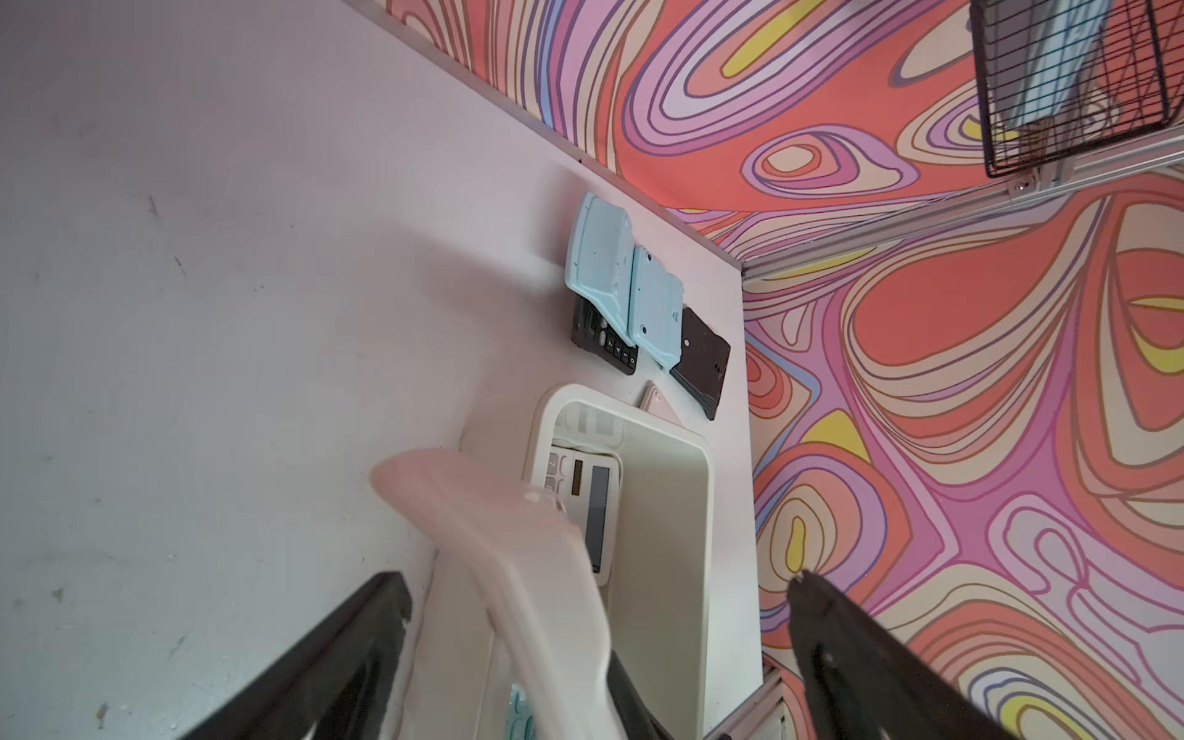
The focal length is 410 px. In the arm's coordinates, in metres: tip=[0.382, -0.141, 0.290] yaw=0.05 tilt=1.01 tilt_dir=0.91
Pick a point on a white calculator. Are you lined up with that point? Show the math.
White calculator: pixel (589, 499)
Where the gripper would land if lowered vertically: (305, 510)
Error right in the picture ≈ 0.269 m
Error up in the picture ≈ -0.007 m, ignoring height (the point only appears above the landing spot because of the viewpoint)
Picture right, in the arm's axes = (cos(yaw), sin(yaw)) = (cos(0.05), sin(0.05)) = (0.999, 0.050)
Picture up, in the arm's axes = (-sin(yaw), cos(yaw)) = (-0.050, 0.999)
Move = error right × picture right + error up × picture up = 0.269 × (0.999, 0.050) + (-0.007) × (-0.050, 0.999) = (0.269, 0.006) m
New position = tip + move = (0.382, -0.141) + (0.269, 0.006) = (0.651, -0.135) m
Distance to move = √(0.269² + 0.006²) = 0.269 m
Lined up (within 0.02 m)? 0.269 ≥ 0.02, so no
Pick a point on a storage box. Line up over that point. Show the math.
Storage box: pixel (698, 513)
Where the gripper would land if lowered vertically: (305, 510)
Error right in the picture ≈ 0.285 m
Error up in the picture ≈ -0.013 m
Picture right, in the arm's axes = (cos(yaw), sin(yaw)) = (cos(0.05), sin(0.05)) = (0.999, 0.050)
Picture up, in the arm's axes = (-sin(yaw), cos(yaw)) = (-0.050, 0.999)
Move = error right × picture right + error up × picture up = 0.285 × (0.999, 0.050) + (-0.013) × (-0.050, 0.999) = (0.285, 0.001) m
New position = tip + move = (0.382, -0.141) + (0.285, 0.001) = (0.667, -0.140) m
Distance to move = √(0.285² + 0.001²) = 0.285 m
Already lined up (within 0.02 m)? 0.285 ≥ 0.02, so no
